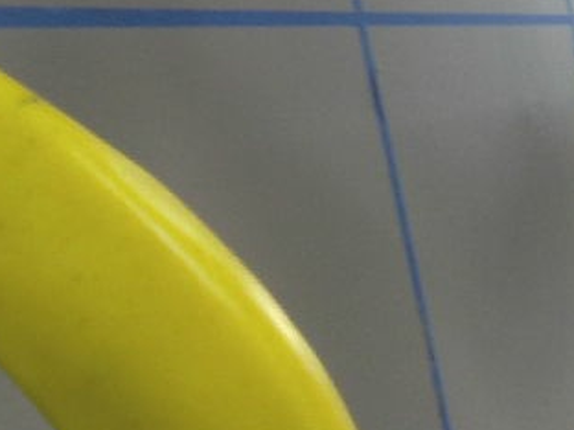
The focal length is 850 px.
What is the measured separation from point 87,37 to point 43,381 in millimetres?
347

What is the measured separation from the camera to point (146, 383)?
0.400ft

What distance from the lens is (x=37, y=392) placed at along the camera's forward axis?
12.6 centimetres

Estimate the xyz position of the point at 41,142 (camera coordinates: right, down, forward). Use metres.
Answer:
(-0.037, -0.011, 0.125)

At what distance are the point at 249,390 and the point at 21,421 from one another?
295 mm

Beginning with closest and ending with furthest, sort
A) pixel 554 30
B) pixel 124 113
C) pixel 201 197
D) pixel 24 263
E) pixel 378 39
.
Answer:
pixel 24 263 → pixel 124 113 → pixel 201 197 → pixel 378 39 → pixel 554 30

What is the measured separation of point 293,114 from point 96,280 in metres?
0.464

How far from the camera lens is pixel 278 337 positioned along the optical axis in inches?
5.26

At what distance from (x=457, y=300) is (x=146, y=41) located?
373mm

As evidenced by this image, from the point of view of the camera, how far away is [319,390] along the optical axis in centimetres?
13.6

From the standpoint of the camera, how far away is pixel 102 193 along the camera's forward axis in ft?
0.413

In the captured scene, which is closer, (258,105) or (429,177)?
(258,105)

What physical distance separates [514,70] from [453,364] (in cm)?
32.9

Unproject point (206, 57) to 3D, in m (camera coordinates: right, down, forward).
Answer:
(-0.049, -0.096, 0.516)

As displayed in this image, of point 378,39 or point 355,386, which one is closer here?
point 355,386

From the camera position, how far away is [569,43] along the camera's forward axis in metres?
1.010

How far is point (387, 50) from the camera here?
2.258 feet

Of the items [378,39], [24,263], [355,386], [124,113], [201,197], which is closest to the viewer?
[24,263]

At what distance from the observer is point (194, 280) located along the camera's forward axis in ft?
0.417

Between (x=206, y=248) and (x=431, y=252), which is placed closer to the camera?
(x=206, y=248)

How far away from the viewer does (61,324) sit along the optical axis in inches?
4.76

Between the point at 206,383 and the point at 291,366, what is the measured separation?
0.015 metres

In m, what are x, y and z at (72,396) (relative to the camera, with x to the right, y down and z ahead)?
(-0.031, 0.027, 0.124)
